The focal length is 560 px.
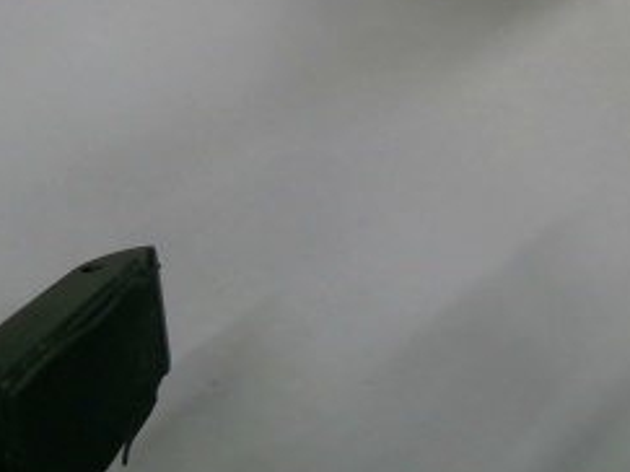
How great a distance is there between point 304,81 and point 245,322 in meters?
0.069

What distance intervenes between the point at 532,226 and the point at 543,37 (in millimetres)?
66

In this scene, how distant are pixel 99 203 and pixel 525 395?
0.106 metres

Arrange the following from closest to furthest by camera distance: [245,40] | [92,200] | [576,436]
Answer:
[576,436] < [92,200] < [245,40]

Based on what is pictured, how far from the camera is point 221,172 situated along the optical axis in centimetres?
14.1

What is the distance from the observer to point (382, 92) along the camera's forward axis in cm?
15.2

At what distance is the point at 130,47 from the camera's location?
0.528 ft

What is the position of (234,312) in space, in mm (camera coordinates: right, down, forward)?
(-17, 17, 125)

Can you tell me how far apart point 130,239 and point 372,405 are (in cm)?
6.6

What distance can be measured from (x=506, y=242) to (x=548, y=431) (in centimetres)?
4.3

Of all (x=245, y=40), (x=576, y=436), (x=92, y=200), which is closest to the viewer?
(x=576, y=436)

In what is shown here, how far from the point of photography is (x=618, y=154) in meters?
0.141

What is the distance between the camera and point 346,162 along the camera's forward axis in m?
0.142

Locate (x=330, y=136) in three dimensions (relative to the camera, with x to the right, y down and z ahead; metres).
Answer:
(0.004, -0.026, 0.146)

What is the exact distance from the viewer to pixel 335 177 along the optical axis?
140mm

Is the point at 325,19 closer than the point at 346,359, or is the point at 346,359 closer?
the point at 346,359

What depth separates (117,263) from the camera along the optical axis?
8.5 centimetres

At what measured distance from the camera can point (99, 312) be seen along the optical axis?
0.076 meters

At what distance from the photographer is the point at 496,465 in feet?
0.354

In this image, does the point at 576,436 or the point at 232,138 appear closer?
the point at 576,436

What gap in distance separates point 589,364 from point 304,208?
73 mm

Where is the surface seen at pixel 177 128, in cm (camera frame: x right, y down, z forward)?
(-3.5, -2.8, 14.8)

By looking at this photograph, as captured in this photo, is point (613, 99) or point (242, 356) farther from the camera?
point (613, 99)
